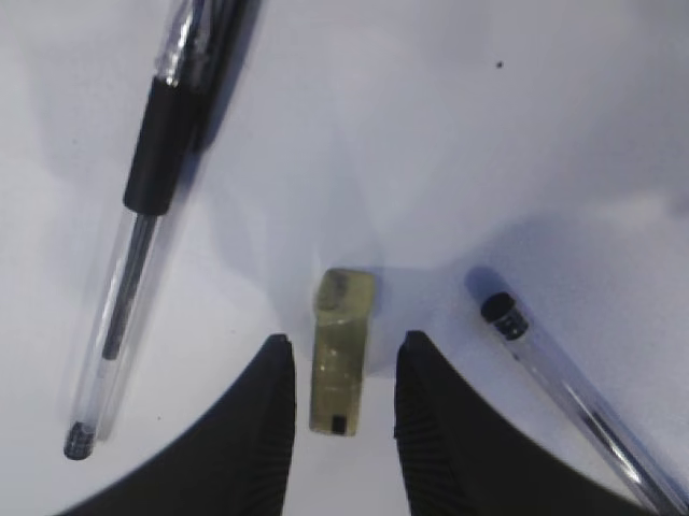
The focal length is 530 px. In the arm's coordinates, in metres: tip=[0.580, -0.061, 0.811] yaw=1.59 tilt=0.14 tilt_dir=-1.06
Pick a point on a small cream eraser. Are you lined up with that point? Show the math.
Small cream eraser: at (342, 355)
Spot straight below the gripper: (341, 348)
Offset right in the image ~ 0.001 m
Offset up in the image ~ 0.003 m
Image right, in the arm's axes = (cos(yaw), sin(yaw)) = (cos(1.59), sin(1.59)) = (-0.019, 1.000)
Image up, in the arm's axes = (-sin(yaw), cos(yaw)) = (-1.000, -0.019)
Move = offset right * image right + offset up * image up = 0.001 * (-0.019, 1.000) + 0.003 * (-1.000, -0.019) = (-0.003, 0.001) m
Target = tip + move = (0.580, -0.061) + (-0.003, 0.001) = (0.577, -0.060) m
Length of the move = sqrt((-0.003)**2 + 0.001**2) = 0.003 m
Lined up (within 0.02 m)? 0.003 < 0.02, so yes
